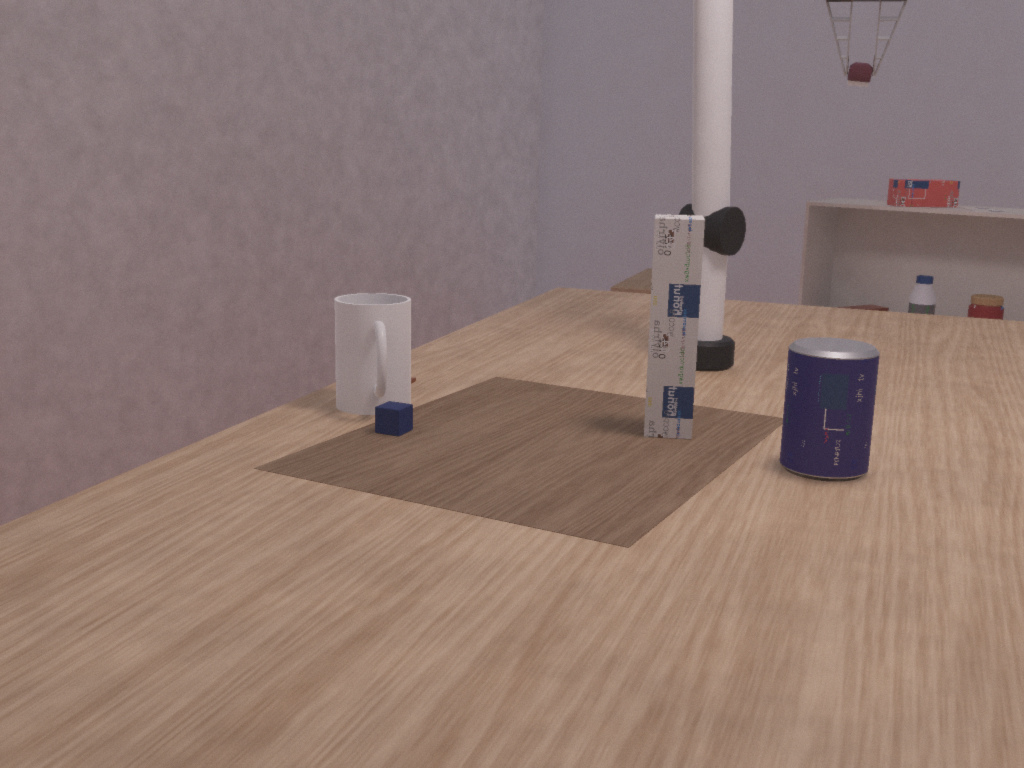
- Give the depth of the plug located at column 859, row 74 relative to the camera.
- 1.554 m
- How far away from the viewer does the cube located at column 393, row 418 sit?
- 1.041 m
- Where along the depth axis is the box located at column 673, row 325, counting from the camera?
- 1.033 m
- Estimate how far from the lens the point at column 384, row 735 is.
- 0.541 m
